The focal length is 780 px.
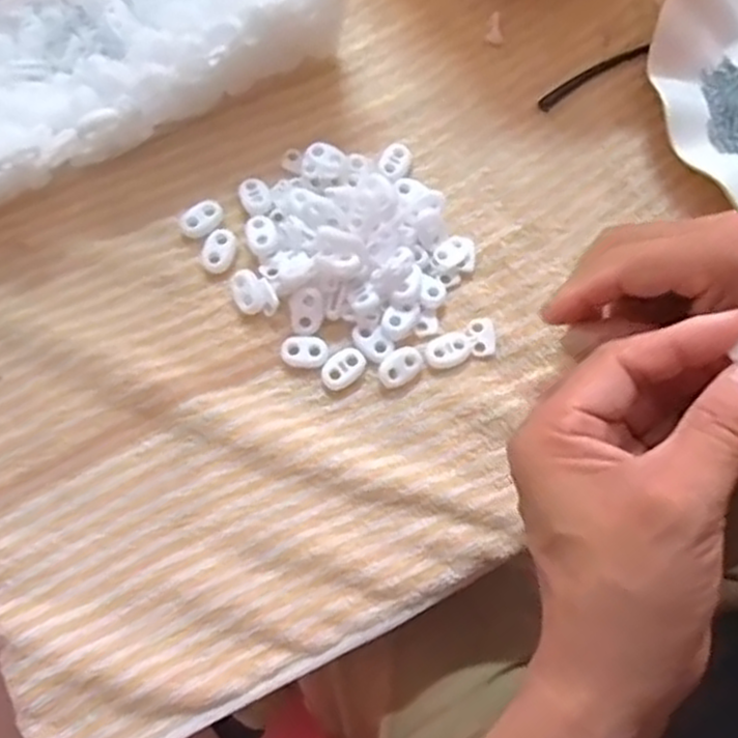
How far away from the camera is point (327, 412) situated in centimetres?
36.6

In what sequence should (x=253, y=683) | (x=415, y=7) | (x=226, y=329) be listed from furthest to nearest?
1. (x=415, y=7)
2. (x=226, y=329)
3. (x=253, y=683)

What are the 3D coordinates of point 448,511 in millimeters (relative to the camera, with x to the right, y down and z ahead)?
(36, 65, 354)

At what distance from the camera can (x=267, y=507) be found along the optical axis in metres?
0.352

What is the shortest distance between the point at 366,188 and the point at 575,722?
243mm

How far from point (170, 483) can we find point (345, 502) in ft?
0.264

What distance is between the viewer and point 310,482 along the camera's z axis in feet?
1.161

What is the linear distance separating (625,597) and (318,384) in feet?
0.593

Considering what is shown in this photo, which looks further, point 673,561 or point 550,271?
point 550,271

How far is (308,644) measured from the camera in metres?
0.335

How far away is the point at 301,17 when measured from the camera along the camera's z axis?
0.360 metres

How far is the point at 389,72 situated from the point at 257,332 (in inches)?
6.38

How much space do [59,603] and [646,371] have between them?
0.262 metres

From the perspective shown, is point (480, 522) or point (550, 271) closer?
point (480, 522)

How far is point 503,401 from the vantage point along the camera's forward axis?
364 mm

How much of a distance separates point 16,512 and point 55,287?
0.354ft

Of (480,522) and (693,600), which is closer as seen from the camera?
(693,600)

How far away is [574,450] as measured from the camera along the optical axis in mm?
257

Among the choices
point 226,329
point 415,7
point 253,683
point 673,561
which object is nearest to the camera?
point 673,561

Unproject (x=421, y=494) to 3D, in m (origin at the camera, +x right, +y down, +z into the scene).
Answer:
(0.024, 0.057, 0.355)

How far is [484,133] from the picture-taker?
0.409 m

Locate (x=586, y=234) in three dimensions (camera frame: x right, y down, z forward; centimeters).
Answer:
(10.9, -6.8, 39.3)

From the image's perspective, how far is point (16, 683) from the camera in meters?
0.330
